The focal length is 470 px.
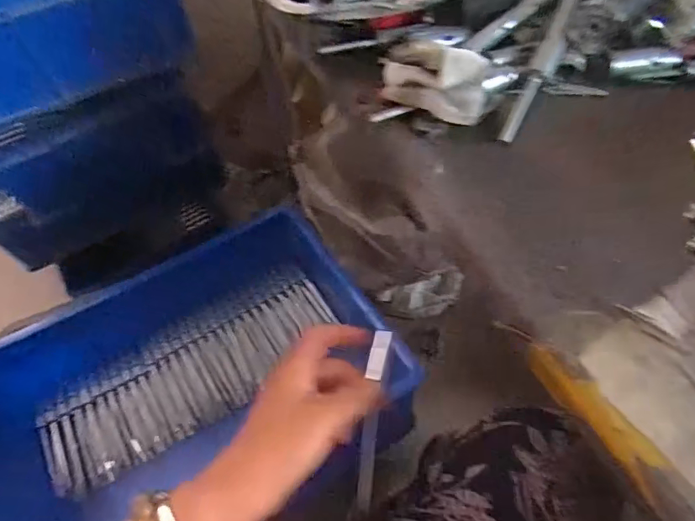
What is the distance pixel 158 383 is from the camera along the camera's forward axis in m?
0.581

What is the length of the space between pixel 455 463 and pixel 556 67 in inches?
14.95

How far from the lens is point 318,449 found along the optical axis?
31.2 cm

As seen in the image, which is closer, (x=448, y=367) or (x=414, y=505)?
(x=414, y=505)

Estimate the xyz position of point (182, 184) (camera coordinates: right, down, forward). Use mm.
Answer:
(-305, -141, 881)

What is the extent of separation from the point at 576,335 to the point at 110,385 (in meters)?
0.528

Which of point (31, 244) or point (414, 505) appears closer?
point (414, 505)

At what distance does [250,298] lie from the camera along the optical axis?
2.040 feet

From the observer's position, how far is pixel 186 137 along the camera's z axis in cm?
82.1

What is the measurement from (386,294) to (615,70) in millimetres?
544

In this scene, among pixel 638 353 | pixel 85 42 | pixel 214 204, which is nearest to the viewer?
pixel 638 353

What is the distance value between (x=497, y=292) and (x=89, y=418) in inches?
19.96

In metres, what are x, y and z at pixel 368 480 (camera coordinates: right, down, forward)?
(0.016, 0.164, 0.348)

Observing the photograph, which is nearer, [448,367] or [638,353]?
[638,353]

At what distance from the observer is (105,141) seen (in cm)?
75.5

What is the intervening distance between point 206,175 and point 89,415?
1.565 ft

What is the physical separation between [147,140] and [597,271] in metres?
0.724

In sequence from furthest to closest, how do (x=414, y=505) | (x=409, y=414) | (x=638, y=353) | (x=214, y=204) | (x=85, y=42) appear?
(x=214, y=204), (x=85, y=42), (x=409, y=414), (x=414, y=505), (x=638, y=353)

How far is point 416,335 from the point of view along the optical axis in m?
0.889

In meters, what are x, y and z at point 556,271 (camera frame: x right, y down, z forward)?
(0.148, 0.008, 0.326)

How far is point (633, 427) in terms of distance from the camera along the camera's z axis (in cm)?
26.8

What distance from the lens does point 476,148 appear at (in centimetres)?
38.8

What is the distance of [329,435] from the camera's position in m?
0.317
